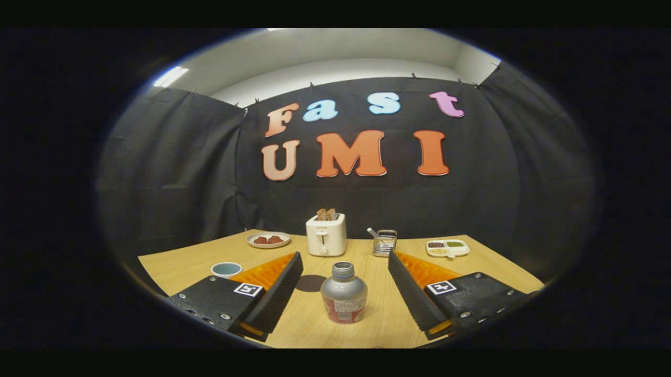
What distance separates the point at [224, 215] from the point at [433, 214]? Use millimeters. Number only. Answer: 1226
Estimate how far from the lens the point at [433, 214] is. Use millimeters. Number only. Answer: 777
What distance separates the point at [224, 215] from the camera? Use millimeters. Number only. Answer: 916
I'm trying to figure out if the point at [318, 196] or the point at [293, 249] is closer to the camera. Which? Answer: point at [293, 249]
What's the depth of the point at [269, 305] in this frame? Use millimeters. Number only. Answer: 67
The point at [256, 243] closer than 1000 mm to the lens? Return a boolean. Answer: True
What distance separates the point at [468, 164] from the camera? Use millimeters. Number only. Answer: 708
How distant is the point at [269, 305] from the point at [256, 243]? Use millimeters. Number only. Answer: 674
